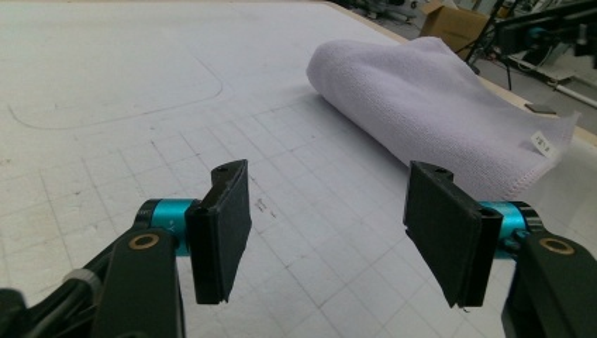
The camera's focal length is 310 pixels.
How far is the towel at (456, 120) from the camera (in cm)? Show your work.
True size ≈ 19.0 cm
Edge pixels: (319, 46), (548, 170)
Size in pixels = √((548 − 319)² + (170 − 46)²) = 260 px
Distance from the camera = focal length × true size ÷ size in pixels = 310 × 19.0 ÷ 260 = 22.7 cm
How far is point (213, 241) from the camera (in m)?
0.071
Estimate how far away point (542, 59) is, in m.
2.696
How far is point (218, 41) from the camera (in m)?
0.336
